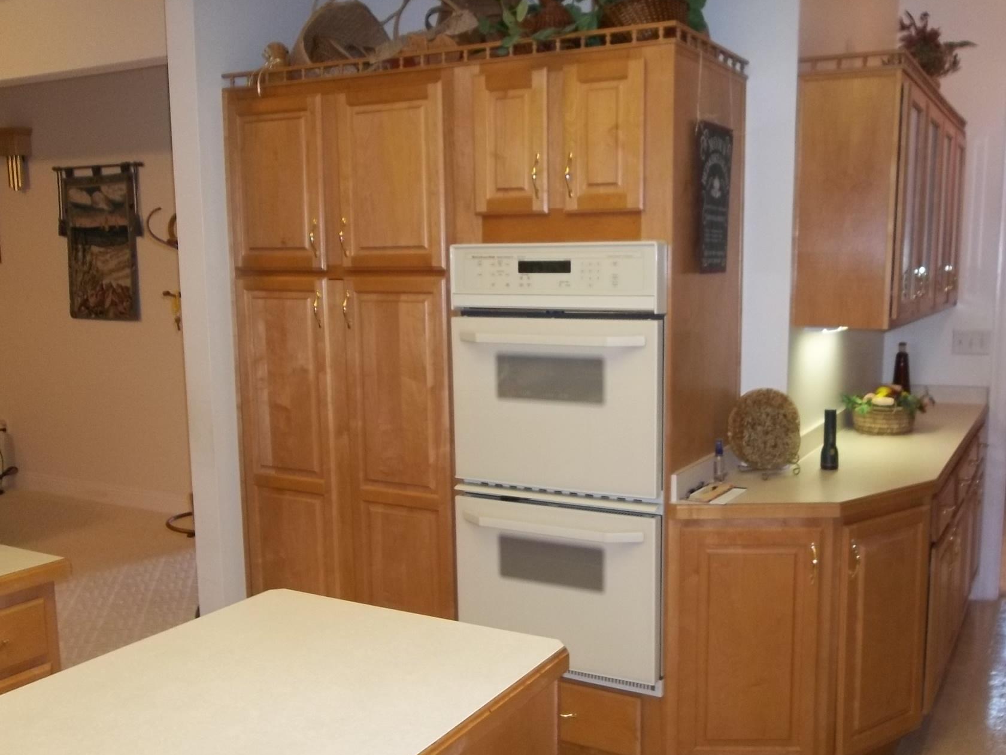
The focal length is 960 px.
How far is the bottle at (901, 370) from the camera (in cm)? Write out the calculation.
Edge pixels: (901, 341), (904, 391)
True size: about 21.8 cm
Size in the image = sqrt((904 - 901)^2 + (391 - 341)^2) = 50 px
Distance from the camera = focal length * true size / size in the image = 960 * 21.8 / 50 = 418.6 cm
